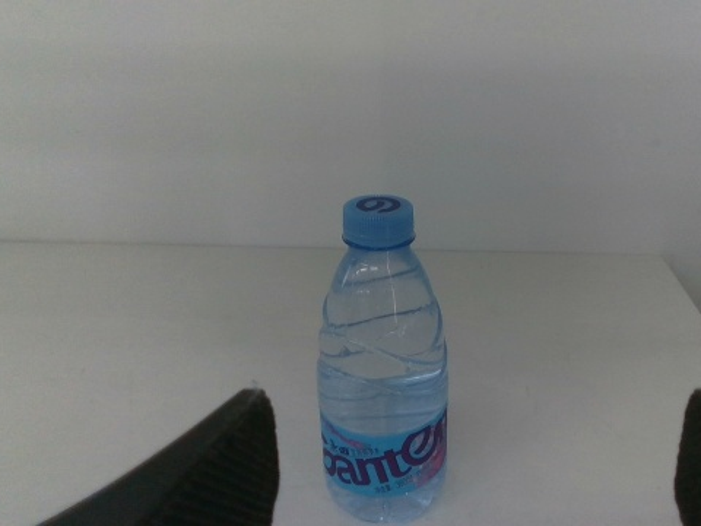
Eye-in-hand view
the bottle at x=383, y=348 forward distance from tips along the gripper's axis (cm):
18
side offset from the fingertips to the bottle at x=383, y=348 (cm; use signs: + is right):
-4
